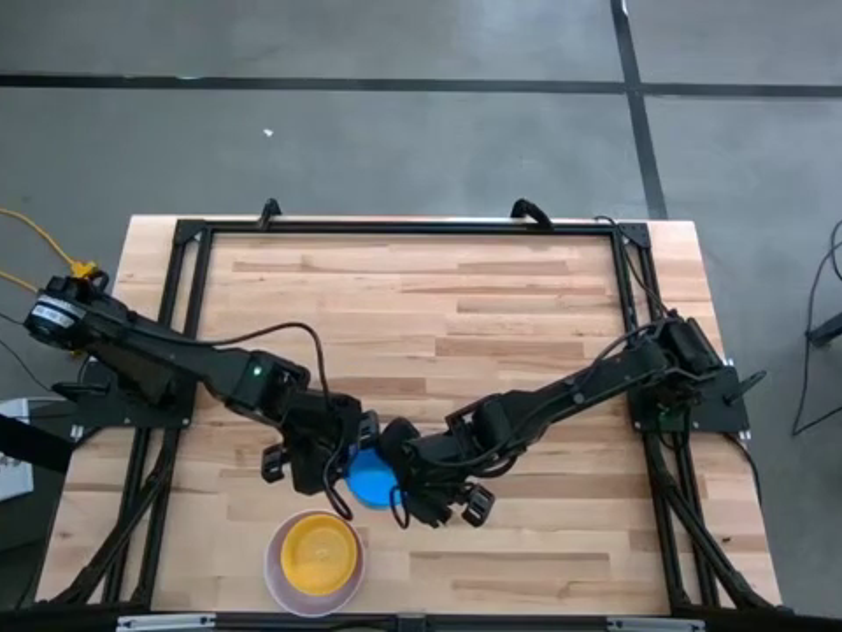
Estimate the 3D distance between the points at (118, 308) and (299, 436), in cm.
27.1
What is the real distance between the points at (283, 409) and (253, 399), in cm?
3.9
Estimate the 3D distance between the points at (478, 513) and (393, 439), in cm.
15.5
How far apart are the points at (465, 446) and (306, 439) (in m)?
0.216
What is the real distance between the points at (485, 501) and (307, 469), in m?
0.256
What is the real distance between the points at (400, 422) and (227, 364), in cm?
26.6
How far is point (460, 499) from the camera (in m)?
0.792
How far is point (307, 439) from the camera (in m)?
0.744
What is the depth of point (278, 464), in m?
0.788
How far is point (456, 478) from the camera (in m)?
0.739
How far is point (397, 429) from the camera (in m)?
0.794
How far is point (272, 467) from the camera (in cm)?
78.7
